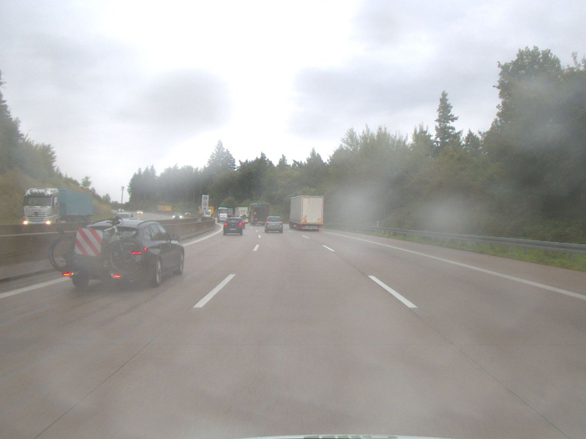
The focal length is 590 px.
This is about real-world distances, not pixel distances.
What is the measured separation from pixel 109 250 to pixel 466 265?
41.9ft

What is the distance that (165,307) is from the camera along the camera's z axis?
10.2 m

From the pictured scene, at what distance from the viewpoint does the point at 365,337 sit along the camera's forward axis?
7605 mm

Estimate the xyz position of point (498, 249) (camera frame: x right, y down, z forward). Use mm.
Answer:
(9433, 1332, 26801)

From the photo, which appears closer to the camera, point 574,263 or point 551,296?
point 551,296

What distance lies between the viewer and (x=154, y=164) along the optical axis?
34.5ft

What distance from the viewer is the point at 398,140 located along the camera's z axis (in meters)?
73.3

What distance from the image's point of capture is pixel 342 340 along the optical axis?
24.6ft

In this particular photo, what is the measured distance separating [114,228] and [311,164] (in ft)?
189

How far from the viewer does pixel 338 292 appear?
39.4 ft

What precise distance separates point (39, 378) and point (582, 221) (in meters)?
28.4

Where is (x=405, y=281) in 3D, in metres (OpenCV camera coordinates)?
(2.74, 1.43, 14.27)

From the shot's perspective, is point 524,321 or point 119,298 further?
point 119,298

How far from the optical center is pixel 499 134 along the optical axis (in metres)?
35.9

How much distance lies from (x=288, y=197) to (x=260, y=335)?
60.2 meters

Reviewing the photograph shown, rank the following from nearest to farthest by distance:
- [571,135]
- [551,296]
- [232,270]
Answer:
[551,296] < [232,270] < [571,135]

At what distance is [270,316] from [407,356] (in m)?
3.06

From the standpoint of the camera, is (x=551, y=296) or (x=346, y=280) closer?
(x=551, y=296)

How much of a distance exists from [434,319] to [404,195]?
64763 millimetres

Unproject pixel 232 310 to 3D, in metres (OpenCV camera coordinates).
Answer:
(-1.00, 1.42, 9.77)

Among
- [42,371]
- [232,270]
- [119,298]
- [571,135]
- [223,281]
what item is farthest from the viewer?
[571,135]

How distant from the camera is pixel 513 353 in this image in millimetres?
6634

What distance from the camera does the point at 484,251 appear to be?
27096mm
